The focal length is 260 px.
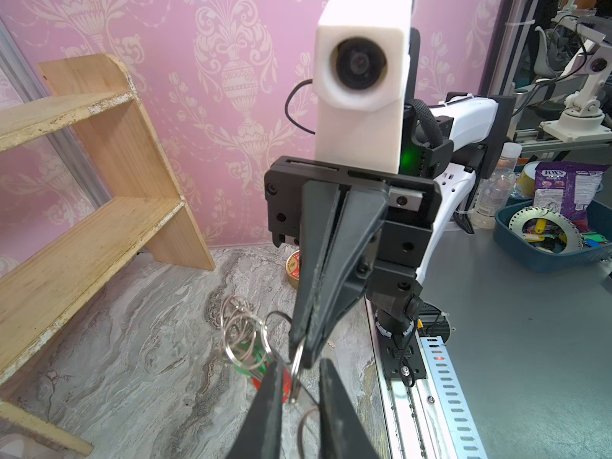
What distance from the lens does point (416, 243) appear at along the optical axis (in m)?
0.15

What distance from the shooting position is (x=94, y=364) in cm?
53.5

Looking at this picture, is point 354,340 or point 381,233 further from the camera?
point 354,340

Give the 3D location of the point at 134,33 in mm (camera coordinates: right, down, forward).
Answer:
(-352, -376, 514)

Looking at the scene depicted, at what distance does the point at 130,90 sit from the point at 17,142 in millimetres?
185

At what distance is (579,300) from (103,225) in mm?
966

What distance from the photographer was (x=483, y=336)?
490 mm

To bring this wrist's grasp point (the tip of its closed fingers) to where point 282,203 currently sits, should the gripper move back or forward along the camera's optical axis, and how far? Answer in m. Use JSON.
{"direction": "forward", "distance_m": 0.063}

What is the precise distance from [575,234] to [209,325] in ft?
2.78

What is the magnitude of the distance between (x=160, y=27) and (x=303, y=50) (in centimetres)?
29.2

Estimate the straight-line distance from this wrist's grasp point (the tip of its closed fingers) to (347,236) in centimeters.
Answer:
5.7

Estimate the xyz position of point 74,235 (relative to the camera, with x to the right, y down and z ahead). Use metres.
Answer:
(-0.470, 0.010, 0.510)

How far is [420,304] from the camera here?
1.374 feet

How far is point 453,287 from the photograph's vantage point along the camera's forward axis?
0.57 m

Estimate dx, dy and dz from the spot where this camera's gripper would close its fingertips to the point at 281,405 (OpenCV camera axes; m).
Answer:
(-0.005, 0.005, -0.009)

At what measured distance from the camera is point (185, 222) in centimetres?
60.6

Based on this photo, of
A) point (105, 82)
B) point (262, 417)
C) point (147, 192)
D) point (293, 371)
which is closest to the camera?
point (262, 417)

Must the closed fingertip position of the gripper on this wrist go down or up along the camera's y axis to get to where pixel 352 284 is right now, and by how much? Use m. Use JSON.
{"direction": "up", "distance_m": 0.020}

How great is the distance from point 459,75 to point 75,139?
0.92 metres

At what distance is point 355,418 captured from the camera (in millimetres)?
67

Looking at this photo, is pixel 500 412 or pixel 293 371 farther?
pixel 500 412

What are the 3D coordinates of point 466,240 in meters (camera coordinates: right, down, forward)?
(0.413, 0.025, 0.674)

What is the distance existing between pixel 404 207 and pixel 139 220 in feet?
1.80

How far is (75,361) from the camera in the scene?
0.55 metres

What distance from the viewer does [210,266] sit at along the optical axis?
2.262ft

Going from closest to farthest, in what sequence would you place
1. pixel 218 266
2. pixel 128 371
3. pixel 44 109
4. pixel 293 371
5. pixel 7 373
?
pixel 293 371 < pixel 7 373 < pixel 44 109 < pixel 128 371 < pixel 218 266

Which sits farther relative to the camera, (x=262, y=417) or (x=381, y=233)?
(x=381, y=233)
